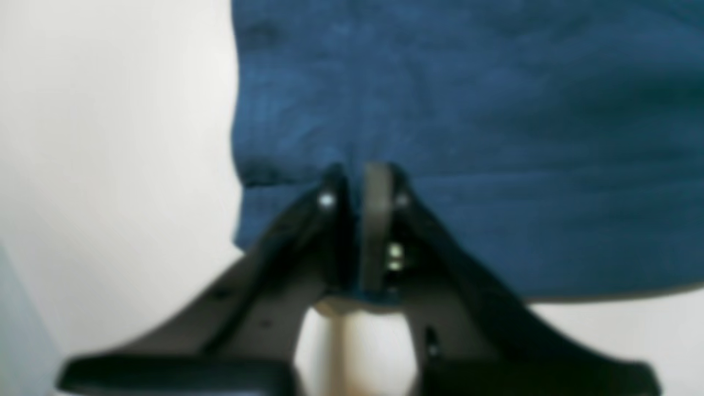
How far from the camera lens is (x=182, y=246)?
5.47 inches

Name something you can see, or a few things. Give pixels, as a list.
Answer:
- fabric (494, 110)

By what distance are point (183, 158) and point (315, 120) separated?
66 mm

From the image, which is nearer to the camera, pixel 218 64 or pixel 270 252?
pixel 270 252

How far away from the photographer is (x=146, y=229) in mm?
144

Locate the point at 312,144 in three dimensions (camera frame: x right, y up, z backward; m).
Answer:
(-0.019, 0.024, -0.126)

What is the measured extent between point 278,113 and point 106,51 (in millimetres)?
105

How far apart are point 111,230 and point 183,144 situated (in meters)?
0.059

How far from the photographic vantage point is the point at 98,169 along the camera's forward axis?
0.151 metres

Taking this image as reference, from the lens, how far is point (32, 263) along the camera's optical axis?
6.24 inches

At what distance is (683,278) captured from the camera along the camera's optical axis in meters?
0.101

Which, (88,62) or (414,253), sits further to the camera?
(88,62)

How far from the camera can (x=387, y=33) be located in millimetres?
129

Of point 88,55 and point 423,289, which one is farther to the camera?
point 88,55

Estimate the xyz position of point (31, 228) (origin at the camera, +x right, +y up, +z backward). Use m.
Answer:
(-0.178, -0.015, -0.160)

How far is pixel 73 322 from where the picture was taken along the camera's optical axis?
15.1cm

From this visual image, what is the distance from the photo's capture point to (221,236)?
134 millimetres

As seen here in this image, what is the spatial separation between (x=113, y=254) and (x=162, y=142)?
2.44 inches
